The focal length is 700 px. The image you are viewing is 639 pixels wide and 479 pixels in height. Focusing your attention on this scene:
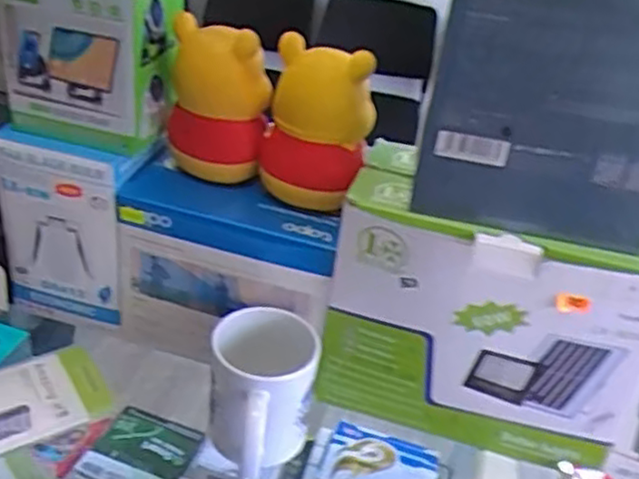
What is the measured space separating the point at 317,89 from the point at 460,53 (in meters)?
0.14

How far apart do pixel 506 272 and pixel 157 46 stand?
0.29 metres

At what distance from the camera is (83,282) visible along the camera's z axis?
0.59m

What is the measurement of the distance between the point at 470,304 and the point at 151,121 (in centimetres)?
27.5

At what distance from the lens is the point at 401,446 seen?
77.0 cm

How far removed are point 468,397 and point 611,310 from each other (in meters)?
0.13

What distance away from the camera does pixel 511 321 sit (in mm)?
501

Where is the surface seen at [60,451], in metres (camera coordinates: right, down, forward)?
(-0.294, 0.241, 0.793)

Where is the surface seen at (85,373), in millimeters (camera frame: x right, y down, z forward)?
(-195, 111, 581)

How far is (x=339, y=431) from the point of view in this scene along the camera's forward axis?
77.6 cm

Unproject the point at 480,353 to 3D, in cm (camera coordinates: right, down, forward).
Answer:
(11.9, 8.5, 52.3)

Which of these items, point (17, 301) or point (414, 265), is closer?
point (414, 265)

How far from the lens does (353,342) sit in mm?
550

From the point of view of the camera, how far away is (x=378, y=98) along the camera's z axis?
0.54 m

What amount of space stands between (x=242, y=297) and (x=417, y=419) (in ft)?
0.58

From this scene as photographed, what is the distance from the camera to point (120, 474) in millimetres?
779

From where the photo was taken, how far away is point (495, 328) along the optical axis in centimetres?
50.8

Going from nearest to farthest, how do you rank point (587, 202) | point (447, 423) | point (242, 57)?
point (587, 202), point (242, 57), point (447, 423)

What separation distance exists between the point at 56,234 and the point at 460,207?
0.32 metres

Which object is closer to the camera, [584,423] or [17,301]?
[584,423]

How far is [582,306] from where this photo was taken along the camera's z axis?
1.586 feet

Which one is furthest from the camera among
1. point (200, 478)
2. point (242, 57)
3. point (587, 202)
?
point (200, 478)

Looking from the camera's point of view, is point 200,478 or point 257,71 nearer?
point 257,71
